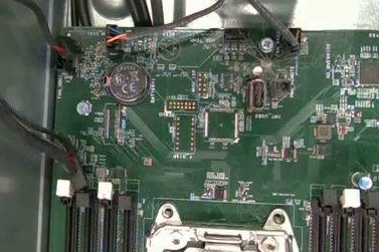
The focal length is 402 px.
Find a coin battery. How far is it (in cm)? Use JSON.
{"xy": [130, 84], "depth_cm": 20.5}
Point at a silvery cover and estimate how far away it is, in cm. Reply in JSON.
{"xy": [215, 242], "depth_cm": 19.8}
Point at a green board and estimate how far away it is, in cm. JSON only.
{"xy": [294, 132], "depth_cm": 20.1}
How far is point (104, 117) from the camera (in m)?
0.211
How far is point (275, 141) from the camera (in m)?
0.202
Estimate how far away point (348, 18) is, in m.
0.216
